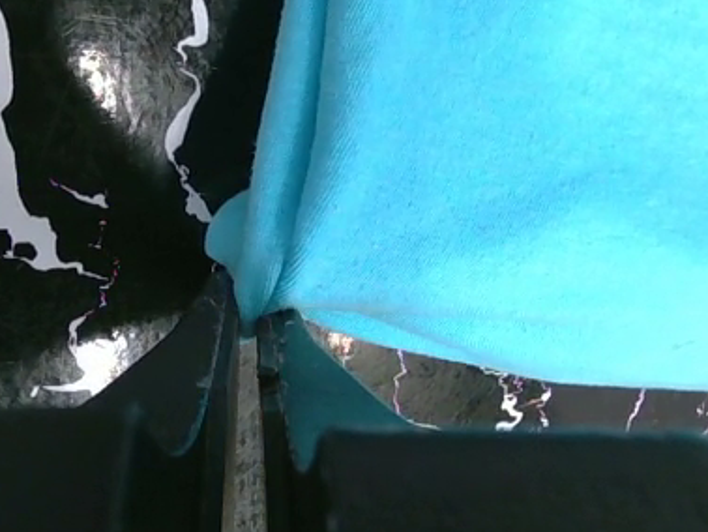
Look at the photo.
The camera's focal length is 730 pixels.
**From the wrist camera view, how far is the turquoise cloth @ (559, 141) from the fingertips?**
6.9 cm

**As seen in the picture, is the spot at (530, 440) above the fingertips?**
no

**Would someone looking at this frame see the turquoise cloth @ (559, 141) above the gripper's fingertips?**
yes

